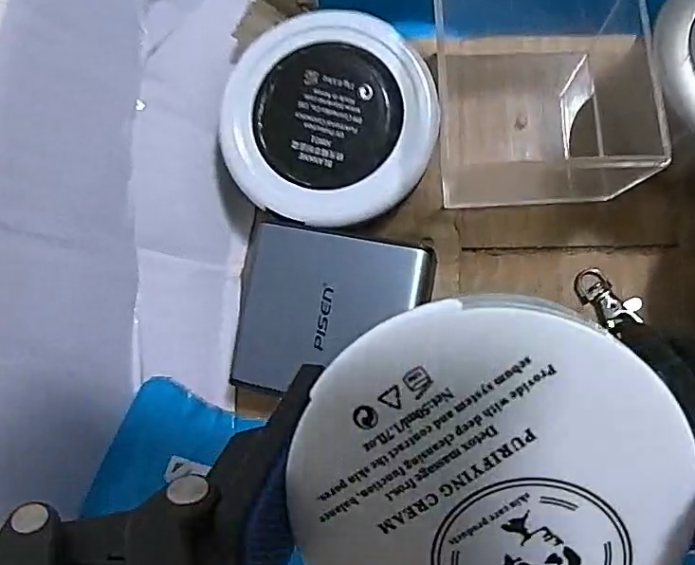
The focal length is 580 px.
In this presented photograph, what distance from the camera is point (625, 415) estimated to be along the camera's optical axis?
3.18 inches

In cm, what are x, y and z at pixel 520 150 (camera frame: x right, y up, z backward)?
(6.1, 4.7, -19.8)

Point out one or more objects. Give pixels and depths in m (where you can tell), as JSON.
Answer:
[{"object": "grey PISEN block", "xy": [325, 305], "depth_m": 0.171}, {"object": "clear plastic cube", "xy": [548, 82]}, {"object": "black label", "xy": [330, 116], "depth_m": 0.175}, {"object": "white cream jar", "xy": [496, 485], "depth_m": 0.085}]

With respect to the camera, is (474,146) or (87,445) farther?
(474,146)

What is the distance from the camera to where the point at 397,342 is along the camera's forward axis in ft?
0.300

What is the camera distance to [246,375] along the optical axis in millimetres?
175

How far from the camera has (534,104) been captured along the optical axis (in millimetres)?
197

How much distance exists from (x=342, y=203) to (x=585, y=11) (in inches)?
4.11

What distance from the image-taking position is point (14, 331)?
5.57 inches

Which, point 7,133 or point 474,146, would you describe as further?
point 474,146

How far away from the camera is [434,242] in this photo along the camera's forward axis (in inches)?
8.08

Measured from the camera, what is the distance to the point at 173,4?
18.0 centimetres

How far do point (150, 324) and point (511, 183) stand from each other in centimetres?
13.3

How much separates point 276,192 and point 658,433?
0.429 feet

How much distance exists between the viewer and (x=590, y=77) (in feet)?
0.632

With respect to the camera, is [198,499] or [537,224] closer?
[198,499]

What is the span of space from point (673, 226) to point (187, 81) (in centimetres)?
18.3

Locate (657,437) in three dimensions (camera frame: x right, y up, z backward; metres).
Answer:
(0.047, -0.026, -0.079)
